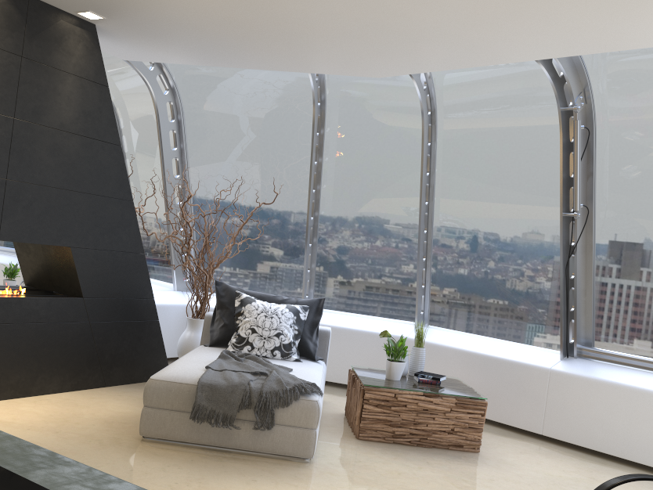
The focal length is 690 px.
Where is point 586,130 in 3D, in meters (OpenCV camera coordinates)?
(2.17, -0.96, 5.84)

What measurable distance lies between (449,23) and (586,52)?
977mm

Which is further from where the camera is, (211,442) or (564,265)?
(564,265)

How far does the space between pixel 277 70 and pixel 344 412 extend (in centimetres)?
305

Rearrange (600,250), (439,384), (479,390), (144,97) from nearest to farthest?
(439,384)
(600,250)
(479,390)
(144,97)

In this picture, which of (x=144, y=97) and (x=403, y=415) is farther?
(x=144, y=97)

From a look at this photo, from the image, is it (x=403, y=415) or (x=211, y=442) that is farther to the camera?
(x=403, y=415)

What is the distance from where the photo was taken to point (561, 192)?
19.1 ft

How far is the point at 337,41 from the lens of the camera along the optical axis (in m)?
5.06

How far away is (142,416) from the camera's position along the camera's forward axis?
4469 mm

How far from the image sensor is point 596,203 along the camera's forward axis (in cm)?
596

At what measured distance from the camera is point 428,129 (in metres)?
6.96

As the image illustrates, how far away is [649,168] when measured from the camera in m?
5.60

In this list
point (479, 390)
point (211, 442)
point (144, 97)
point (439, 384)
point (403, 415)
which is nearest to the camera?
point (211, 442)

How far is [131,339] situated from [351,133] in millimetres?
3005

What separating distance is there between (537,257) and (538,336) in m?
0.77

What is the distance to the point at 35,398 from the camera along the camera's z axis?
17.0 ft

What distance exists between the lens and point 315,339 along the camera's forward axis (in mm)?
6052

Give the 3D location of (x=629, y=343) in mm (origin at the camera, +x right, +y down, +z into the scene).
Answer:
(2606, 847, 5980)

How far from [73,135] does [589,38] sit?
3.73 meters

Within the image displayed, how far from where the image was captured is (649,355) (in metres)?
5.88

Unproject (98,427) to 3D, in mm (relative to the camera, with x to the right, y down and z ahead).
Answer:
(-1541, 1235, 4658)

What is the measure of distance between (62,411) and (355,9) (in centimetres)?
343
